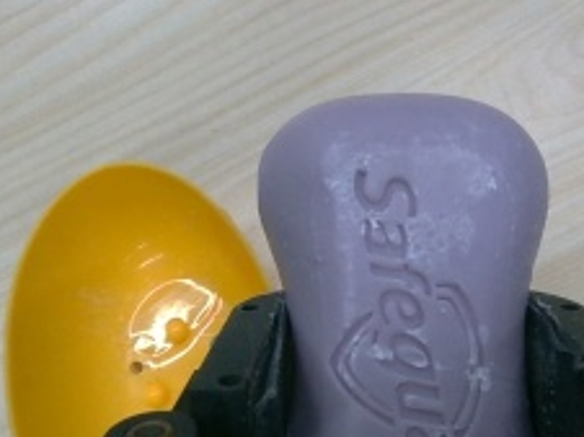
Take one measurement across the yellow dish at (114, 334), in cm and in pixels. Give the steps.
Actual size ≈ 7.8 cm
Opposite edges: (13, 426), (203, 194)
Apparent size = √((203 − 13)² + (426 − 194)²) = 300 px
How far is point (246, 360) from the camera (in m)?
0.077
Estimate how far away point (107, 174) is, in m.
0.154
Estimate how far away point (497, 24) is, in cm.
22.0
